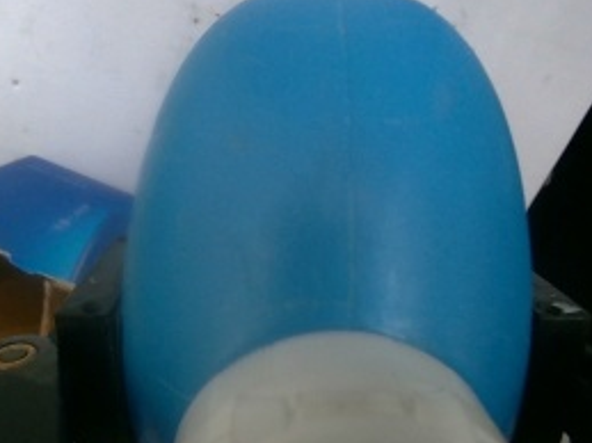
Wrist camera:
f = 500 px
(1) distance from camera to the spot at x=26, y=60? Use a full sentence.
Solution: The scene depth at the spot at x=26, y=60 is 363 mm.
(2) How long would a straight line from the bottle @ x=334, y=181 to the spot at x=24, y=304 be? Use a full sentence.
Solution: The bottle @ x=334, y=181 and the spot at x=24, y=304 are 372 mm apart.
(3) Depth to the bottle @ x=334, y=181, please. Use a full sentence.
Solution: The bottle @ x=334, y=181 sits 67 mm from the camera.
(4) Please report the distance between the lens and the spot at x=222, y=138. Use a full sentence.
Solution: The scene depth at the spot at x=222, y=138 is 71 mm.
